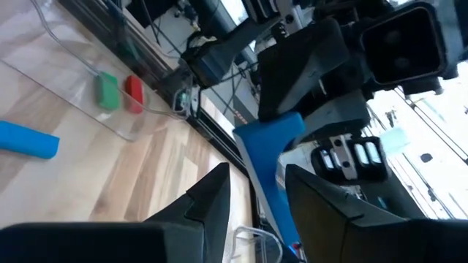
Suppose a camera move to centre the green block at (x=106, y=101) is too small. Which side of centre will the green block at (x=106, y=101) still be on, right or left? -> left
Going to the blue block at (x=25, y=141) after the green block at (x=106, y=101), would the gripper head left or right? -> left
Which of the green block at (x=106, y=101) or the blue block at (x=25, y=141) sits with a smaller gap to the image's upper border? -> the green block
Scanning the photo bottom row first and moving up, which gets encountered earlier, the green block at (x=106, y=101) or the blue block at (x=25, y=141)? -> the blue block
